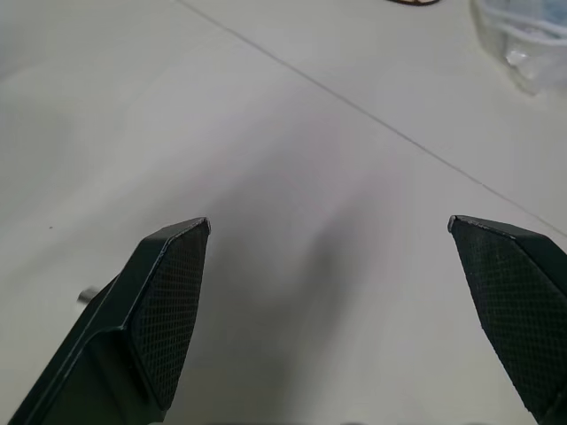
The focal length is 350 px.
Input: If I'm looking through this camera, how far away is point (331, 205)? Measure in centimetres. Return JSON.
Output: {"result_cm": 23}
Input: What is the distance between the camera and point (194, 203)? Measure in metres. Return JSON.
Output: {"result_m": 0.20}
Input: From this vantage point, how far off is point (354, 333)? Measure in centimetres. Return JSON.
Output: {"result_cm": 18}
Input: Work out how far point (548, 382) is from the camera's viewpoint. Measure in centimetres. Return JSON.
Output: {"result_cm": 6}
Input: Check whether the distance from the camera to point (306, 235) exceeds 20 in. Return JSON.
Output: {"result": false}
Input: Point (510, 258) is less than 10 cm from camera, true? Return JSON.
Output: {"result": true}
